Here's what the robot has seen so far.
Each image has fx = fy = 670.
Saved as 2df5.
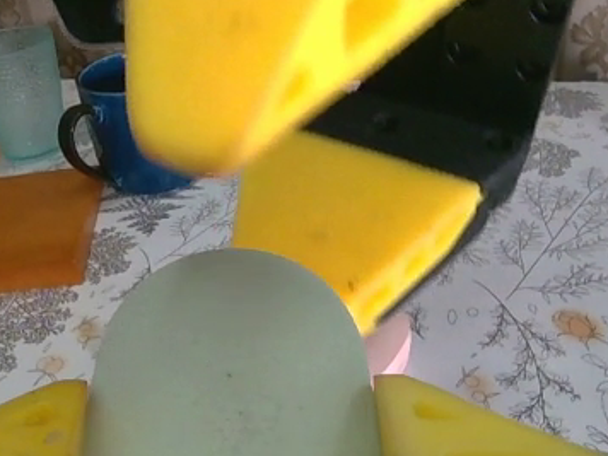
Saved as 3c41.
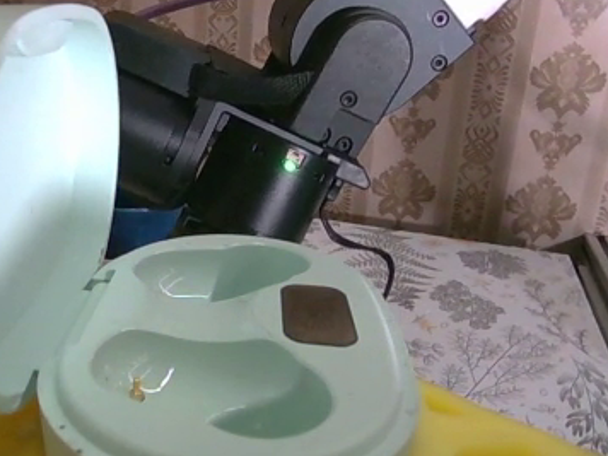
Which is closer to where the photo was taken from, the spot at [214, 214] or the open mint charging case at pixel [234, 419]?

Between the open mint charging case at pixel [234, 419] and the spot at [214, 214], the nearer to the camera turns out to be the open mint charging case at pixel [234, 419].

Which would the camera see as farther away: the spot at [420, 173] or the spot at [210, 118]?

Depth comparison of the spot at [420, 173] and the spot at [210, 118]: the farther is the spot at [420, 173].

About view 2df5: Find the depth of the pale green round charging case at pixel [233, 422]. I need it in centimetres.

Along the camera's viewing axis, the pale green round charging case at pixel [233, 422] is 8.7 cm out.

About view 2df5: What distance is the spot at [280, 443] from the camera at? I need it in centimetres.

The spot at [280, 443] has a depth from the camera of 8.6 cm.

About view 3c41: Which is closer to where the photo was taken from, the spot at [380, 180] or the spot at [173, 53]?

Between the spot at [380, 180] and the spot at [173, 53], the one that comes first in depth is the spot at [173, 53].

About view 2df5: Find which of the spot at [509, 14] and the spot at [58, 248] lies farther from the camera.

Depth comparison of the spot at [509, 14] and the spot at [58, 248]: the farther is the spot at [58, 248].

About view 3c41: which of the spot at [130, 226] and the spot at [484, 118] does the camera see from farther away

Of the spot at [130, 226] and the spot at [484, 118], the one sitting further away is the spot at [484, 118].

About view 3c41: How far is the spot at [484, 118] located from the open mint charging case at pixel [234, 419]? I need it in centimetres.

The vector from the spot at [484, 118] to the open mint charging case at pixel [234, 419] has a length of 67.3 cm.

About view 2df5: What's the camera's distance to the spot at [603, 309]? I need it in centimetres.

The z-distance from the camera to the spot at [603, 309] is 36.0 cm.

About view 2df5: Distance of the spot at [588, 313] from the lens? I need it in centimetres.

From the lens, the spot at [588, 313] is about 36.0 cm away.

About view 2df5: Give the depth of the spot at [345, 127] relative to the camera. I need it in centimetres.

The picture puts the spot at [345, 127] at a depth of 16.2 cm.

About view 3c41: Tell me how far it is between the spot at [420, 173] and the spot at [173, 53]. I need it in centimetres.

The spot at [173, 53] lies at a distance from the spot at [420, 173] of about 50.2 cm.

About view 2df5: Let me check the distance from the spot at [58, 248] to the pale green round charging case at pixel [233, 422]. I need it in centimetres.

Going straight from the spot at [58, 248] to the pale green round charging case at pixel [233, 422] covers 34.7 cm.

